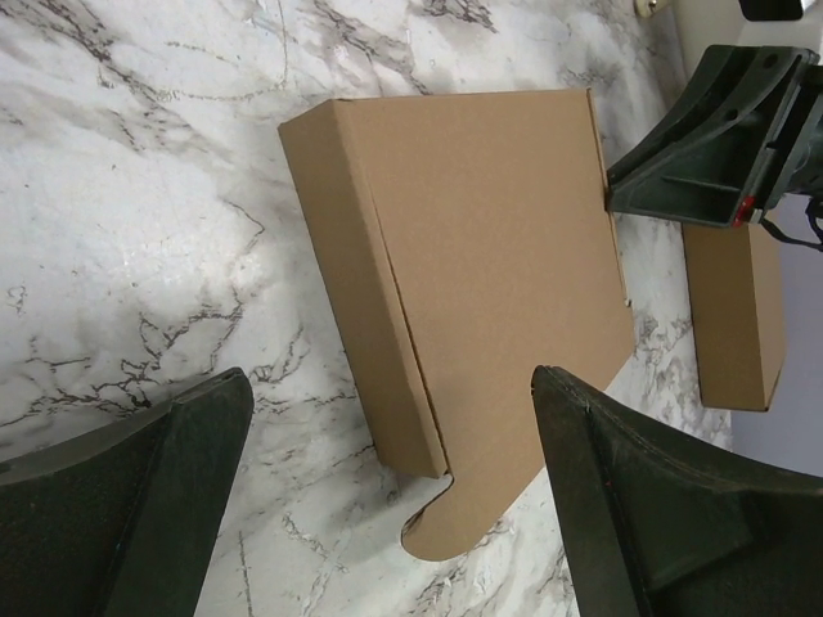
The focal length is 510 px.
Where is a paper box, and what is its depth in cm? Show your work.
Location: (476, 284)
Edge pixels: (428, 96), (541, 469)
Apparent size = √((541 − 428)² + (469 − 96)²) = 390 px
True size ≈ 16.2 cm
Depth = focal length × true size / apparent size = 510 × 16.2 / 390 = 21.2 cm
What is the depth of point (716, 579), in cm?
6.4
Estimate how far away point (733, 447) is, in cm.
71.8
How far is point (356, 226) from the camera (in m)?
0.161
